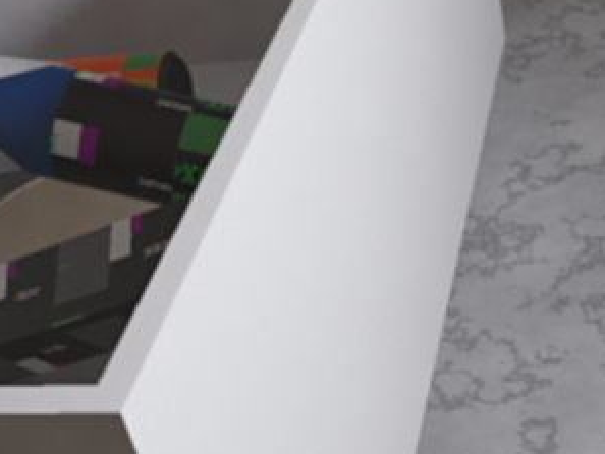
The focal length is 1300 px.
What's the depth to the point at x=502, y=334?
25.1 in or so.
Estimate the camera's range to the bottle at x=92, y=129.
The bottle at x=92, y=129 sits about 26.5 in away.
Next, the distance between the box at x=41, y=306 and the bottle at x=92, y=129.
~4.4 in
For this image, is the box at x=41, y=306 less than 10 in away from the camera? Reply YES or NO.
NO
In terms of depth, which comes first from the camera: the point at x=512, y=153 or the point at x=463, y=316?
The point at x=463, y=316 is closer to the camera.
